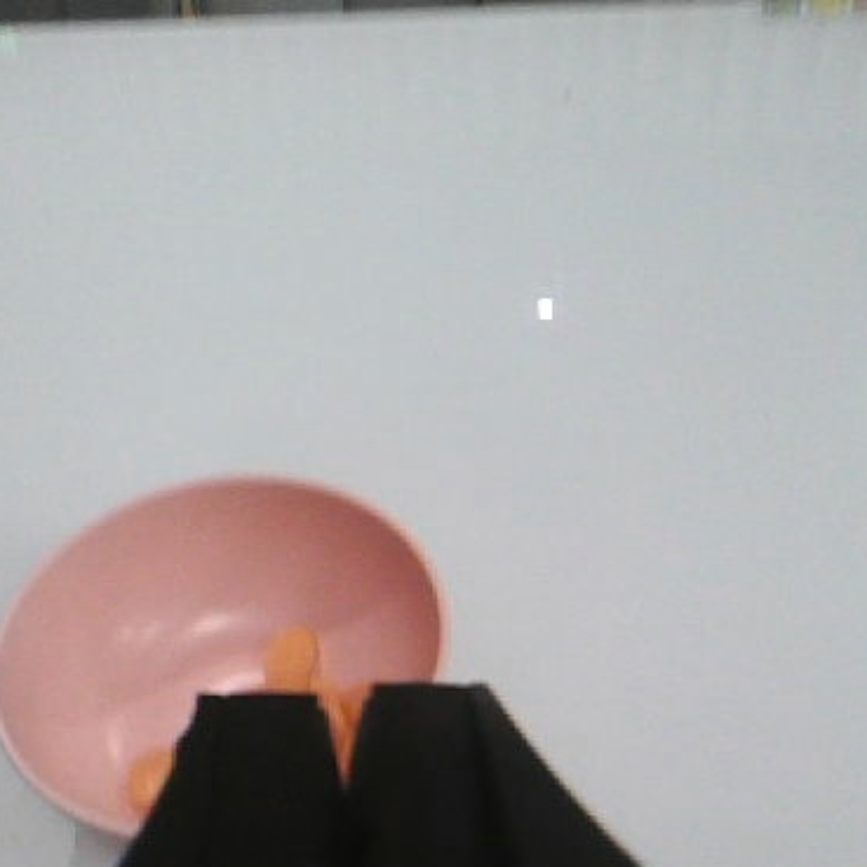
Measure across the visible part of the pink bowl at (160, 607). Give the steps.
Physical size ~ 14.1 cm
Edges: (1, 734), (401, 531)
Size in the image = sqrt((401 - 1)**2 + (734 - 531)**2) = 449 px
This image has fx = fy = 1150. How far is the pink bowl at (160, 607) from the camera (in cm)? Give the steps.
Depth = focal length * physical size / size in the image = 1150 * 14.1 / 449 = 36.1 cm
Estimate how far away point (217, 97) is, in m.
0.73
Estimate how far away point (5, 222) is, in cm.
63.8
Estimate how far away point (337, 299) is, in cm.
55.6
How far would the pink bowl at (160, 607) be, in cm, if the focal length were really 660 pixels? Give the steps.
Depth = focal length * physical size / size in the image = 660 * 14.1 / 449 = 20.7 cm
